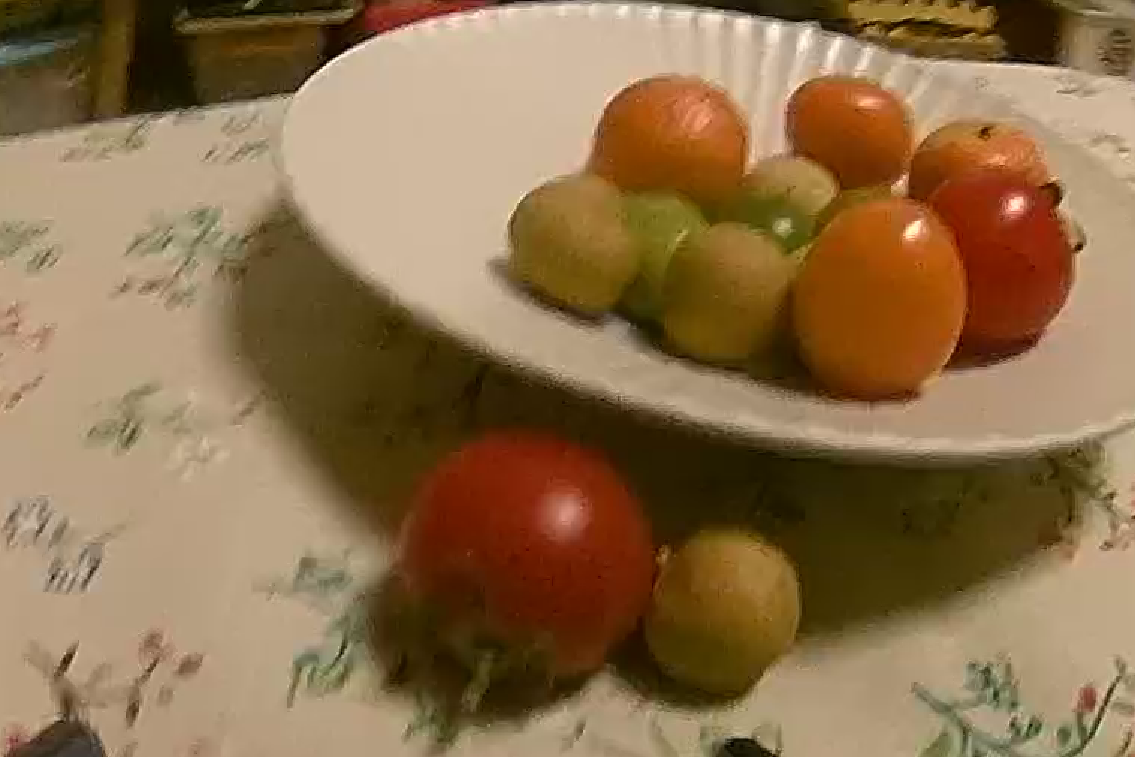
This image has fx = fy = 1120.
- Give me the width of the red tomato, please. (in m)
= 0.038
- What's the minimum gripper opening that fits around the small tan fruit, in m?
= 0.023
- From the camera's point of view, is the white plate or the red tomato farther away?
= white plate
